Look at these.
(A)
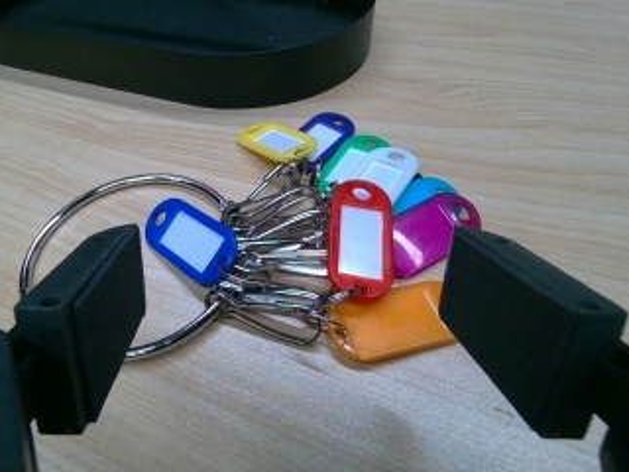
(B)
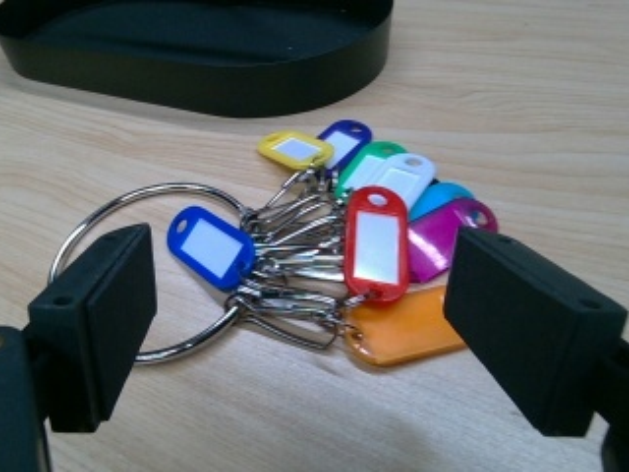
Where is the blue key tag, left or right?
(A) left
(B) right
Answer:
A
